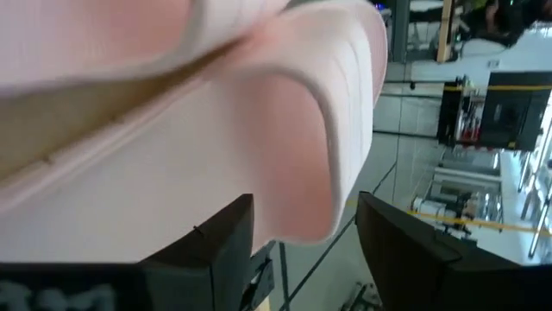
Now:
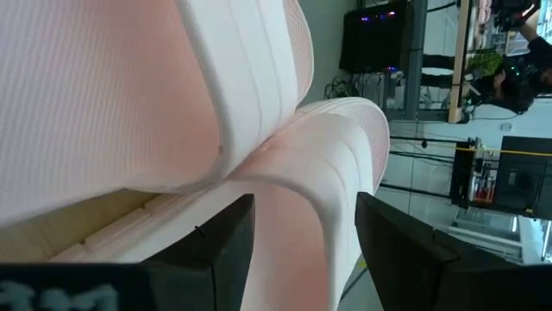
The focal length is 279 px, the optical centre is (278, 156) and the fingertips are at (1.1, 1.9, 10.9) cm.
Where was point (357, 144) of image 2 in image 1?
[357, 41]
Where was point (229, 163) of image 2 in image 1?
[200, 37]
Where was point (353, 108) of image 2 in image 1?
[351, 6]
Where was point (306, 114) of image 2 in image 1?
[298, 10]
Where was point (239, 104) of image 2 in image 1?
out of view
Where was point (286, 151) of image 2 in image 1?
[279, 41]
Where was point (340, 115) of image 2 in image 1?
[338, 10]
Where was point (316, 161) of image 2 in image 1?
[315, 50]
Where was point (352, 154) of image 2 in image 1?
[352, 49]
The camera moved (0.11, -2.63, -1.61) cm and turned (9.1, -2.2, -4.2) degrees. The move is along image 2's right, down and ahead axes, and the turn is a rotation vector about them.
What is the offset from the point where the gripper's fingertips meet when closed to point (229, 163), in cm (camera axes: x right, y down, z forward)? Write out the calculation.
Match in image 1: (200, 37)
Lens distortion: small
Corrected for the turn = (200, 37) rotated by (-9.1, 2.2, 4.2) degrees = (222, 83)
Parallax in y = 83 − 163 = -80 px
Pixels from centre = 83 − 156 = -73 px
Depth = (focal length × move down − pixels from centre × move ahead) ÷ parallax = (279 × (-2.63) − (-73) × (-1.61)) ÷ (-80) = (-733.77 − 117.53) ÷ (-80) = -851.3 ÷ (-80) = 10.6 cm
Right of the camera = (x − centre x) × depth ÷ focal length = (229 − 278) × 10.6 ÷ 279 = -1.9 cm
Down from the camera = (y − centre y) × depth ÷ focal length = (163 − 156) × 10.6 ÷ 279 = 0.3 cm
Offset = (right, down, depth) − fingertips = (-1.9, 0.3, 10.6) − (1.1, 1.9, 10.9) = (-3.0, -1.6, -0.3) cm
Between the fingers? maybe
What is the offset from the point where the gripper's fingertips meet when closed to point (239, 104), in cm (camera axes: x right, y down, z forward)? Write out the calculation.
Match in image 1: out of view, so can't triangulate
Depth by eye ≈ 9.2 cm
Right of the camera = (x − centre x) × depth ÷ focal length = (239 − 278) × 9.2 ÷ 279 = -1.3 cm
Down from the camera = (y − centre y) × depth ÷ focal length = (104 − 156) × 9.2 ÷ 279 = -1.7 cm
Offset = (right, down, depth) − fingertips = (-1.3, -1.7, 9.2) − (1.1, 1.9, 10.9) = (-2.4, -3.6, -1.7) cm
Between the fingers? no
